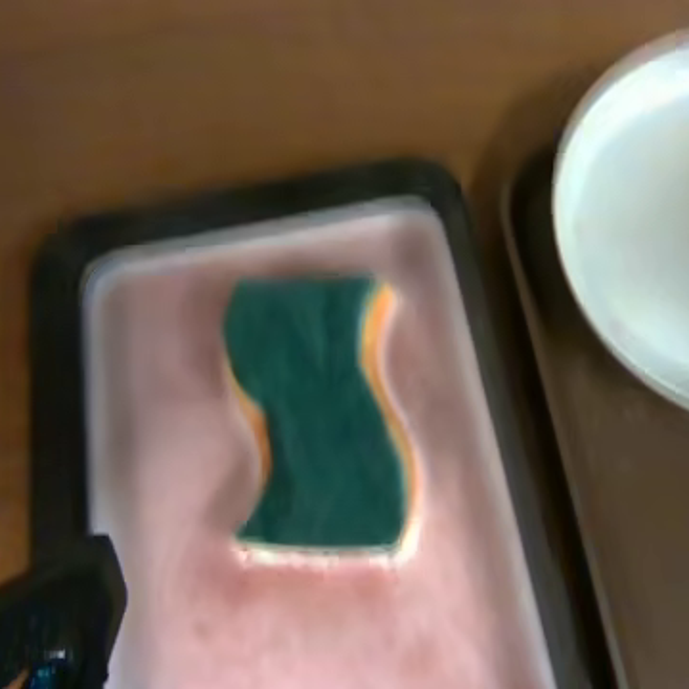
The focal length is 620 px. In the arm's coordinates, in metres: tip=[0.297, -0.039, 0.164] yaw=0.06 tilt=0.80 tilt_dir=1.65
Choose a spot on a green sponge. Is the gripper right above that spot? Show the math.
Green sponge: at (305, 324)
Where the gripper would land: (438, 567)
Offset right in the picture ≈ -0.055 m
Offset up in the picture ≈ 0.094 m
Picture right, in the arm's axes = (cos(yaw), sin(yaw)) = (cos(0.06), sin(0.06)) = (0.998, 0.060)
Picture up, in the arm's axes = (-sin(yaw), cos(yaw)) = (-0.060, 0.998)
Move = offset right × picture right + offset up × picture up = -0.055 × (0.998, 0.060) + 0.094 × (-0.060, 0.998) = (-0.061, 0.091) m
Target = tip + move = (0.297, -0.039) + (-0.061, 0.091) = (0.236, 0.052) m
Distance to move = √((-0.061)² + 0.091²) = 0.110 m
Lined up (within 0.02 m)? 0.110 ≥ 0.02, so no
